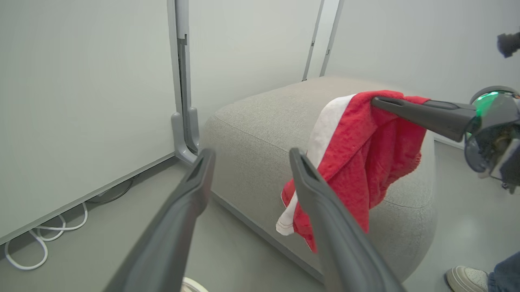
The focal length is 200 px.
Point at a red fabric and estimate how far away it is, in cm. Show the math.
Position in the image: (372, 154)
Opposite edges: (332, 136), (410, 172)
Apparent size = √((410 − 332)² + (172 − 136)²) = 86 px
True size ≈ 8.9 cm
Distance = focal length × true size / apparent size = 200 × 8.9 / 86 = 20.7 cm
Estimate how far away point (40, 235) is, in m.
0.508
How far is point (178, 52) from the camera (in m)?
0.646
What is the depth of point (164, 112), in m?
0.681
